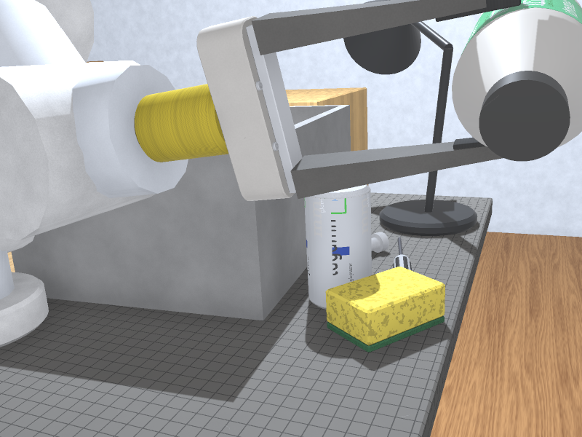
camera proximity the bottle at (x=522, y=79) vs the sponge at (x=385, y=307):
the bottle
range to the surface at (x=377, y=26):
10.5 inches
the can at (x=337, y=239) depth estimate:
21.5 inches
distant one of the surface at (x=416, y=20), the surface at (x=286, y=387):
the surface at (x=286, y=387)
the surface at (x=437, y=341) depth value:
19.8 inches
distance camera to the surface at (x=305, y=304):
23.3 inches
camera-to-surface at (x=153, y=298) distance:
23.5 inches
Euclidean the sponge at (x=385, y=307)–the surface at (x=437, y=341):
2.4 inches
